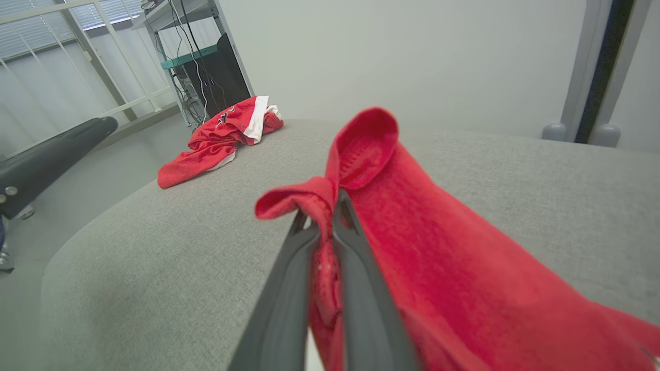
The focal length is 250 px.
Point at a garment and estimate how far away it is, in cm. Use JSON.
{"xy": [250, 119], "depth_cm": 47.6}
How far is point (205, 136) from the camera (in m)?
0.429
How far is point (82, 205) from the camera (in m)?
1.968
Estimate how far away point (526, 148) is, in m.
0.267
